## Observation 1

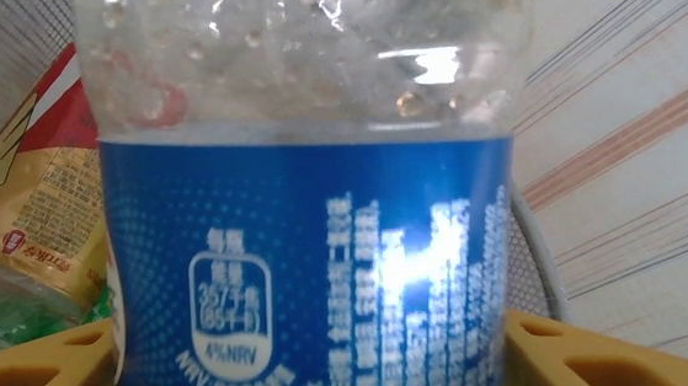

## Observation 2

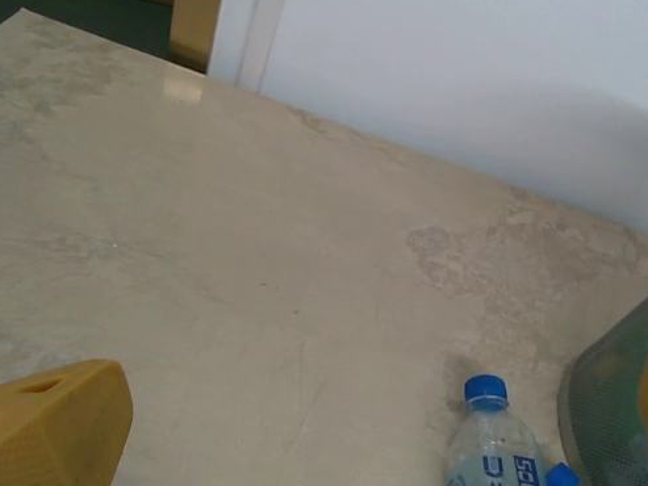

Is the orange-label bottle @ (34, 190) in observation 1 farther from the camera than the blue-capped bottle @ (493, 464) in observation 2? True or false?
false
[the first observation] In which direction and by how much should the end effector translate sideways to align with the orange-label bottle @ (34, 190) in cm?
8.8 cm to the left
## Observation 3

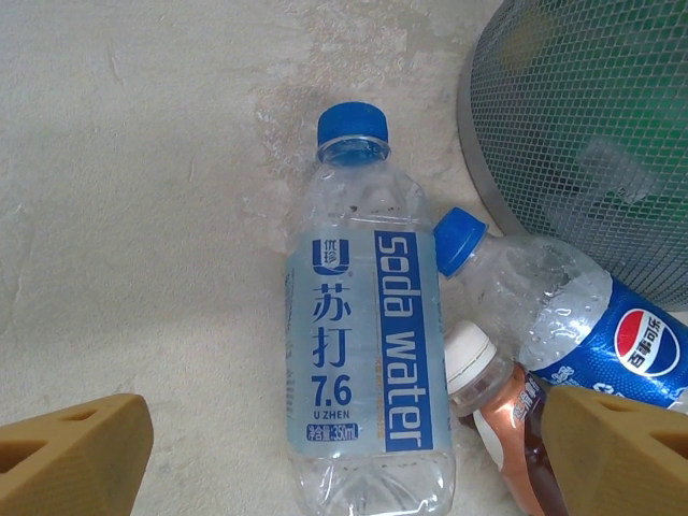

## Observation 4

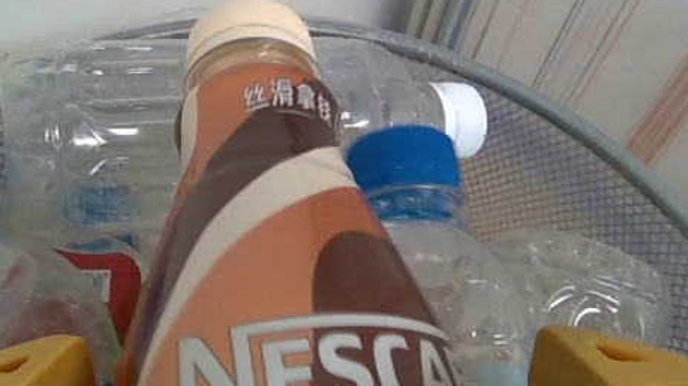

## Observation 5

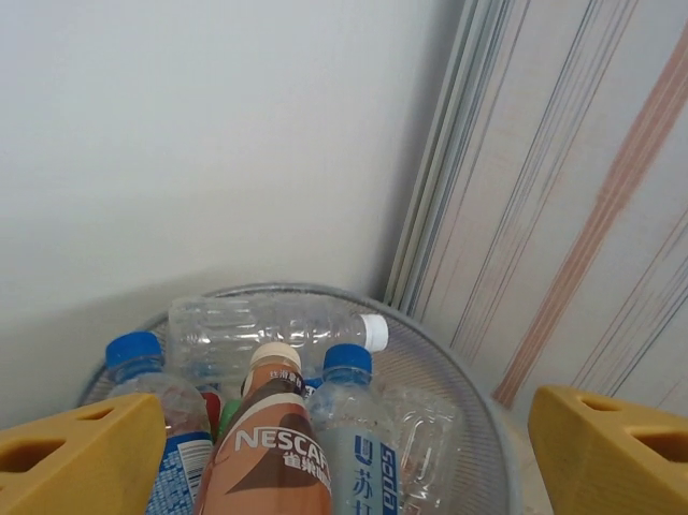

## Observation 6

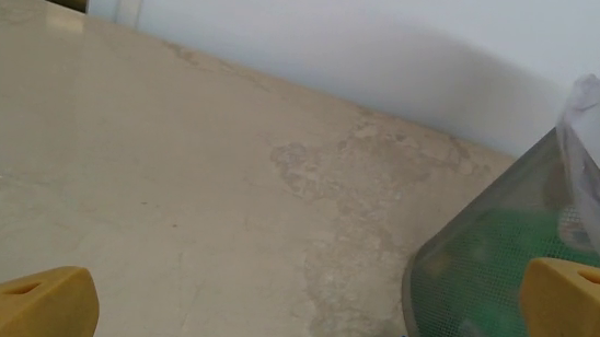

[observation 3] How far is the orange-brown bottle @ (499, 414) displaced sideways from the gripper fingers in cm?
6.3 cm to the right
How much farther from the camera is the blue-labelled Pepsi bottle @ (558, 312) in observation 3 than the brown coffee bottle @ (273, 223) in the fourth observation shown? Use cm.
9.1 cm
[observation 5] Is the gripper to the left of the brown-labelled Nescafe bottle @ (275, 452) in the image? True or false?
false
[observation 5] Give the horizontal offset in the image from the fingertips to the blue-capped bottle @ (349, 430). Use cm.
0.4 cm to the right
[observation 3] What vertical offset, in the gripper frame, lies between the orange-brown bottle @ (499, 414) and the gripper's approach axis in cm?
5.9 cm down
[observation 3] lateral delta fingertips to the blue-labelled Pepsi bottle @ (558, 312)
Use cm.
9.1 cm to the right
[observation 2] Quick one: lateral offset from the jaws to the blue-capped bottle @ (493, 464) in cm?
7.4 cm to the right
